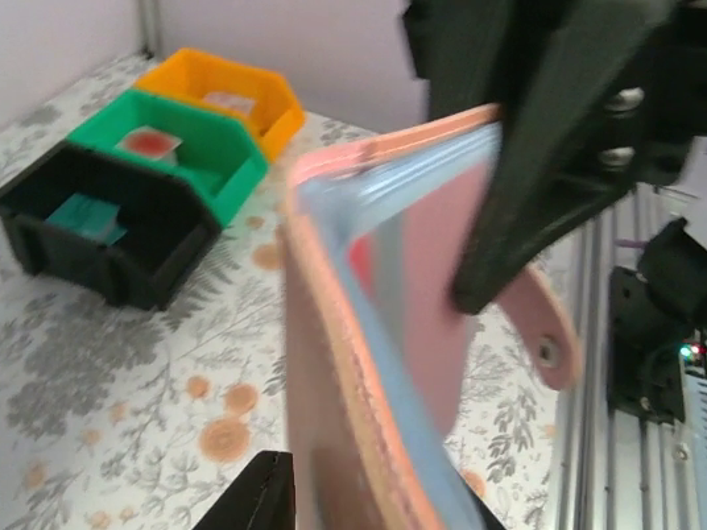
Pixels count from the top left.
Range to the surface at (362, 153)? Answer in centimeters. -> Maybe 10.7 centimeters.
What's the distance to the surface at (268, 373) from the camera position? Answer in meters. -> 0.511 meters.
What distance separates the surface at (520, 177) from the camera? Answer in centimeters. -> I'd estimate 13.5 centimeters.
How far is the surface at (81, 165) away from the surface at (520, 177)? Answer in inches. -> Roughly 21.7 inches in a straight line.
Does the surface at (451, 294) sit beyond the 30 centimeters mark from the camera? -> nope
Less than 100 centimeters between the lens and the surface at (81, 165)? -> yep
